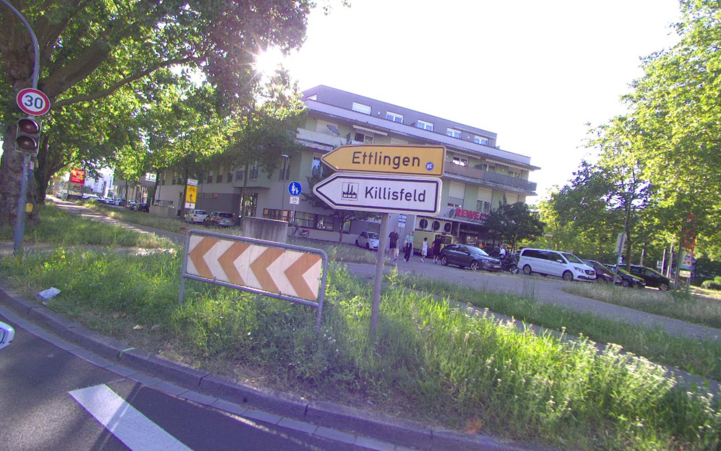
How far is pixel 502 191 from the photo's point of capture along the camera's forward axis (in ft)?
138

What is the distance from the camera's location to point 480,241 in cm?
4322

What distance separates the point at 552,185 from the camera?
5670cm

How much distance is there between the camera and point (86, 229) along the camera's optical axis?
1545cm

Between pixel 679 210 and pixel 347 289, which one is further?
pixel 679 210

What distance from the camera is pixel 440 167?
123 ft

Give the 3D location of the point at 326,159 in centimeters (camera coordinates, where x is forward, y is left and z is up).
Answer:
(2924, 278, 580)

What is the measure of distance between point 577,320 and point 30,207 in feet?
55.2

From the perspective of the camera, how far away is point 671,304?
13.2 m

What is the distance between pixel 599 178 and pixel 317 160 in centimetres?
2307

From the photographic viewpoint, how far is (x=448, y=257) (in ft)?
75.4

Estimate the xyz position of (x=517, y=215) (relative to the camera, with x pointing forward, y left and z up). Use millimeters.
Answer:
(36916, -15436, 1957)

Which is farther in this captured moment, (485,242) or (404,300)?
(485,242)

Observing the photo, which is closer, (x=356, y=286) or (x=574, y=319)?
(x=356, y=286)

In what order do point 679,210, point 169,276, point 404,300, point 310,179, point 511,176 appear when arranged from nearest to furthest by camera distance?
point 404,300 → point 169,276 → point 679,210 → point 310,179 → point 511,176

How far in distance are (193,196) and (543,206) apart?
4984cm

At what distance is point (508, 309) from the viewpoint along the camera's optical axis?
27.5 ft

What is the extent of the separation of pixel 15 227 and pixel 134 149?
39.3 meters

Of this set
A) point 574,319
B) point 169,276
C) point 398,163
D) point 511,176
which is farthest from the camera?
point 511,176

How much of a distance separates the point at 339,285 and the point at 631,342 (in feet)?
17.4

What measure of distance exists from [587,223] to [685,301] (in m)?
15.5

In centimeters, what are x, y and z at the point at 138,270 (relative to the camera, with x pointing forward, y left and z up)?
(623, 376, -56)

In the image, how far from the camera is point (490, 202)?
42159 millimetres
